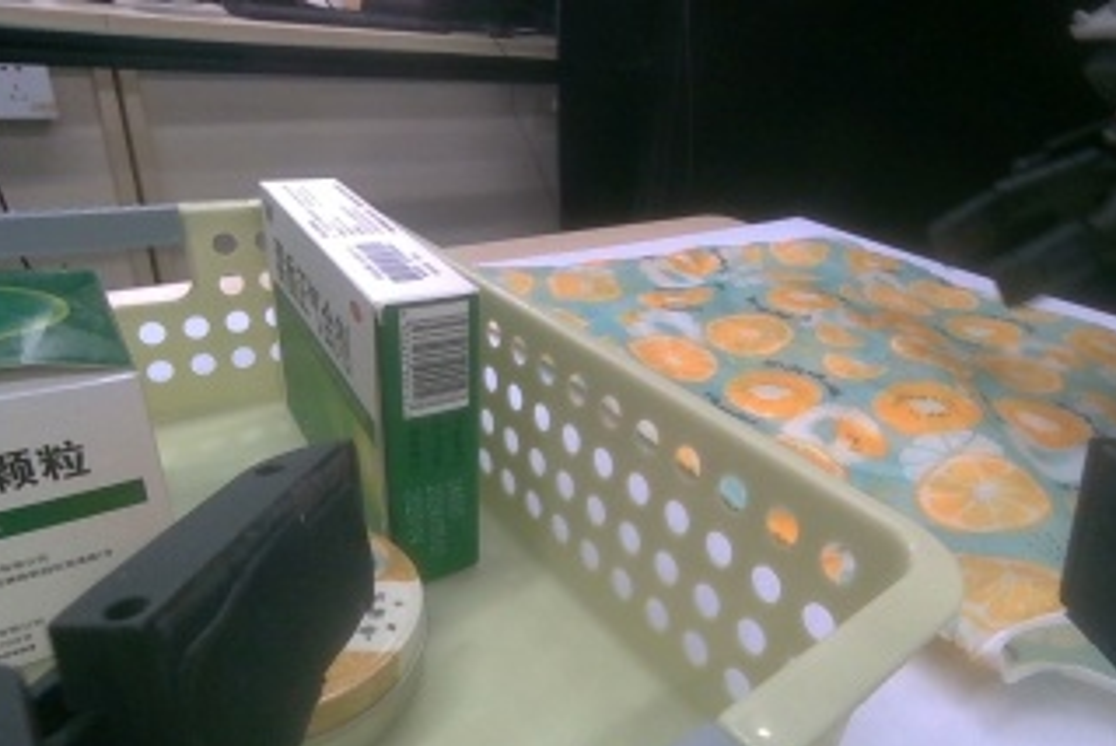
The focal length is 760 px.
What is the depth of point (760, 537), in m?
0.17
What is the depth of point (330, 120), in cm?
146.1
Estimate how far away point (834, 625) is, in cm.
16.2
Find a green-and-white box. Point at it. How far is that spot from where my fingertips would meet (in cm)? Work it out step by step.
Where the fingertips would meet: pixel (709, 463), depth ≈ 11.2 cm
Green-and-white box: pixel (29, 464), depth ≈ 16.9 cm
Ahead = object depth − fingertip depth = 16.9 − 11.2 = 5.7 cm
Right of the fingertips ≈ -14.8 cm
Down from the fingertips ≈ 0.4 cm
Total distance = √(ahead² + right² + down²) = √(5.7² + (-14.8)² + 0.4²) = 15.9 cm
